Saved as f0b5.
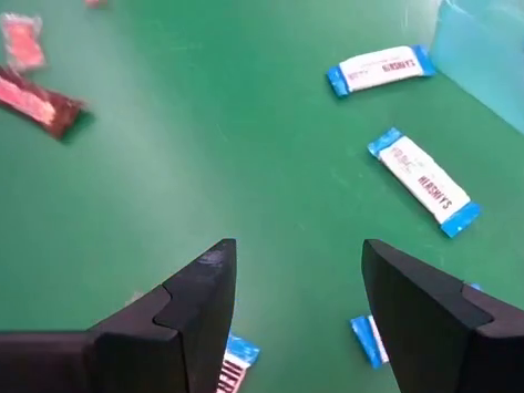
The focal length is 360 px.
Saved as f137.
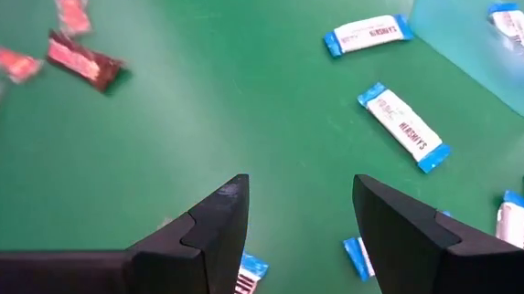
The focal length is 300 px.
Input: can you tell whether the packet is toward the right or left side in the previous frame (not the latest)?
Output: right
